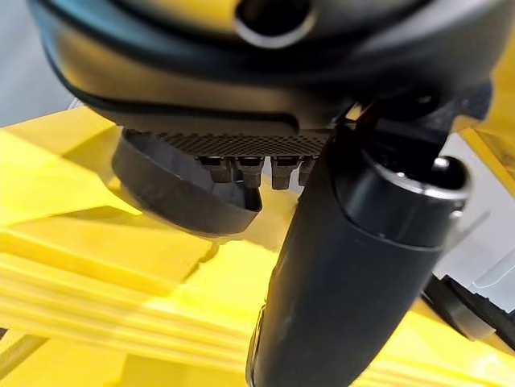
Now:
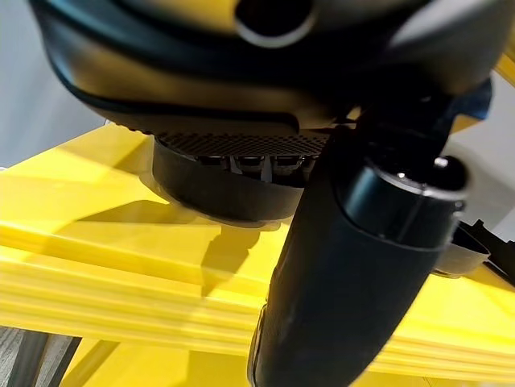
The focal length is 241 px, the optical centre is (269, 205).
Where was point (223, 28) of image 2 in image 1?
on the gripper
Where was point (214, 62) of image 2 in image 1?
on the gripper
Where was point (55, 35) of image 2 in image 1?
on the gripper
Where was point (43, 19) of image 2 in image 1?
on the gripper
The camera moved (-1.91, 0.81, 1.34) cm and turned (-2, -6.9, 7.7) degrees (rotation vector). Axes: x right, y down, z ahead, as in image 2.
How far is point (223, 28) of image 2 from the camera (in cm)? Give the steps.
Match in image 1: it moves with the camera, so can't triangulate
Depth by eye ≈ 4.5 cm
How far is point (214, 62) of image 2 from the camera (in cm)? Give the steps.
Match in image 1: it moves with the camera, so can't triangulate
Depth by eye ≈ 4.9 cm
